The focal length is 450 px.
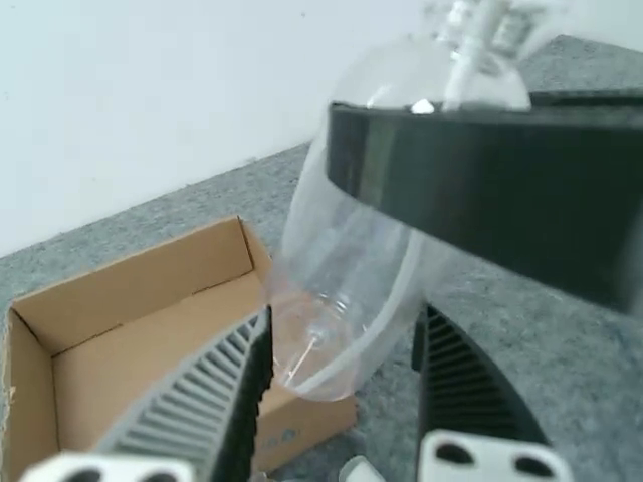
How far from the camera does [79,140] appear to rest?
0.432m

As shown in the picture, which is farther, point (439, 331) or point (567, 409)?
point (567, 409)

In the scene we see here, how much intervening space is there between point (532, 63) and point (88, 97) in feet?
1.886

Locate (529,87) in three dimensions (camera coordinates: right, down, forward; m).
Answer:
(0.269, -0.200, 0.584)

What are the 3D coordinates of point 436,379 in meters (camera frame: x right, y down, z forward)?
(0.024, 0.028, 0.095)

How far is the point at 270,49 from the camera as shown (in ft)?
1.586

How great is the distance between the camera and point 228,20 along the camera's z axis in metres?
0.448

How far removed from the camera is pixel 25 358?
280 millimetres

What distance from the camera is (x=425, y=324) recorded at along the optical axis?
11.6 cm

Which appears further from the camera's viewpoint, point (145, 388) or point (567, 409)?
point (145, 388)

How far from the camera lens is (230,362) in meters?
0.103

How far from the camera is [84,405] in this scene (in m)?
0.291

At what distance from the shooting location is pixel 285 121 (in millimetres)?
535

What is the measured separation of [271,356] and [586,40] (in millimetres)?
773

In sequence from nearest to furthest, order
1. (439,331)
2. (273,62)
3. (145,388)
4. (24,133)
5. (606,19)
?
(439,331) < (145,388) < (24,133) < (273,62) < (606,19)

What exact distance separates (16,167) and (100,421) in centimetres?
26.6

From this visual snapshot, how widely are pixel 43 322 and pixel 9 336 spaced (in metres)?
0.038

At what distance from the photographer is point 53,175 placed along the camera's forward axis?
1.427 ft

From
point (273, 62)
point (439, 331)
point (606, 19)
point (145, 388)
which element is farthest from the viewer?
point (606, 19)

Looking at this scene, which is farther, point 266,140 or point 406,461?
point 266,140

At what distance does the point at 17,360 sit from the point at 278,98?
36.6cm

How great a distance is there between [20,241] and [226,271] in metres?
0.240

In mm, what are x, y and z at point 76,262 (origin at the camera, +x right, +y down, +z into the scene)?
(-225, 18, 421)
